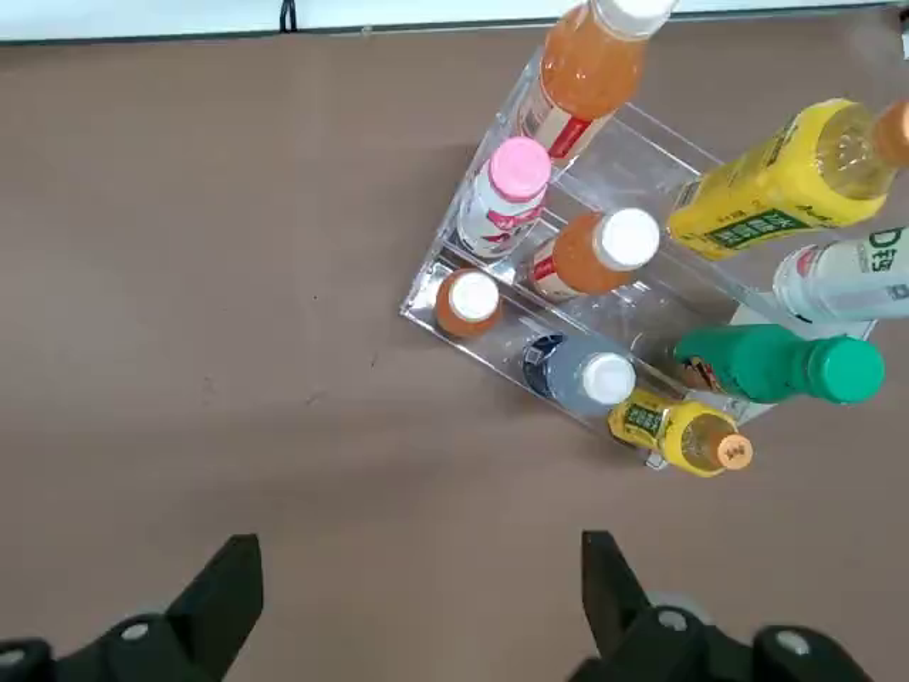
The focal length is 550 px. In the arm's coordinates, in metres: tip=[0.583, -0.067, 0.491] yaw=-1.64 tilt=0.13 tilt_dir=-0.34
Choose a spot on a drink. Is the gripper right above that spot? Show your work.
Drink: pixel (825, 171)
Where the gripper would land: (436, 393)
Gap right in the image ≈ 0.211 m
Gap up in the image ≈ 0.146 m
Image right, in the arm's axes = (cos(yaw), sin(yaw)) = (cos(-1.64), sin(-1.64)) = (-0.069, -0.998)
Image up, in the arm's axes = (-sin(yaw), cos(yaw)) = (0.998, -0.069)
Move = gap right × image right + gap up × image up = 0.211 × (-0.069, -0.998) + 0.146 × (0.998, -0.069) = (0.131, -0.221) m
Goal = tip + move = (0.583, -0.067) + (0.131, -0.221) = (0.714, -0.288) m
Distance to move = √(0.131² + (-0.221)²) = 0.257 m
Lined up (within 0.02 m)? 0.257 ≥ 0.02, so no
